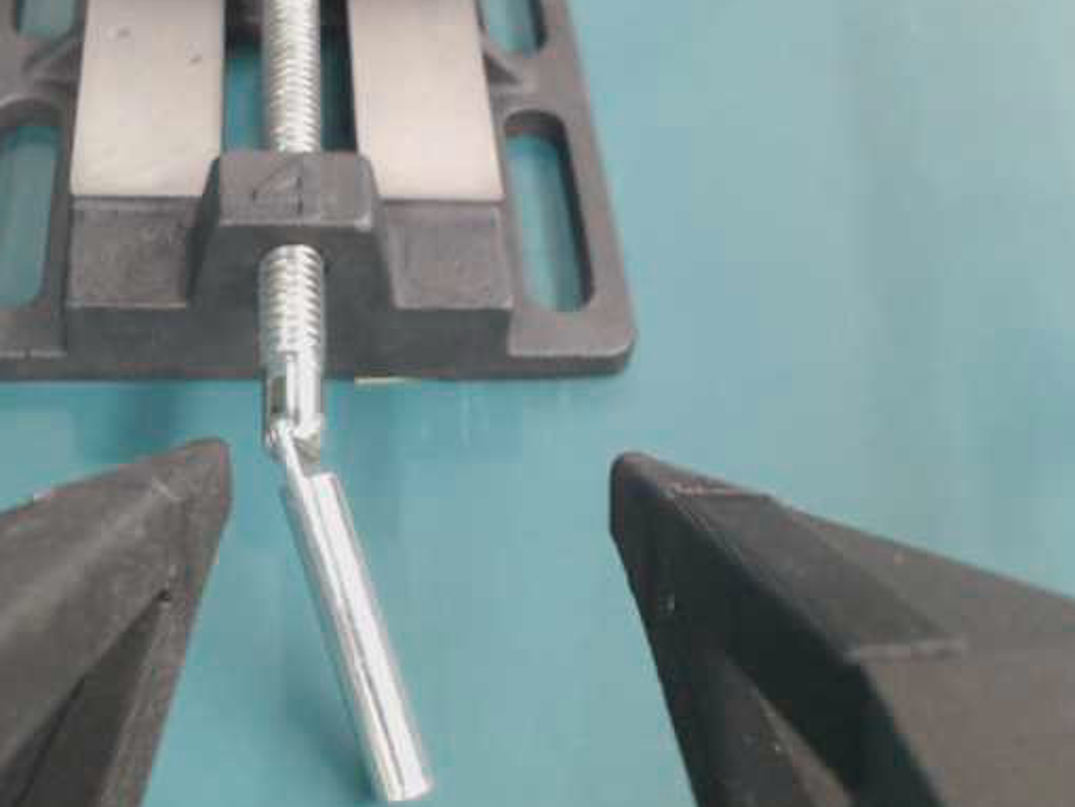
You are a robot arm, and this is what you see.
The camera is 10.2 in above the tabletop.
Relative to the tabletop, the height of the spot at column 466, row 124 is 1.1 in.
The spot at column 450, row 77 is 1.1 in above the tabletop.
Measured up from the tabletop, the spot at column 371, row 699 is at 1.4 in.
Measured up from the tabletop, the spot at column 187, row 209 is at 1.2 in.
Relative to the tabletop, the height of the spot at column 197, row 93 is 1.2 in.
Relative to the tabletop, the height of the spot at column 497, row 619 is 0.0 in.
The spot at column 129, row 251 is 1.2 in above the tabletop.
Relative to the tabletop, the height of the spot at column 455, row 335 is 0.7 in.
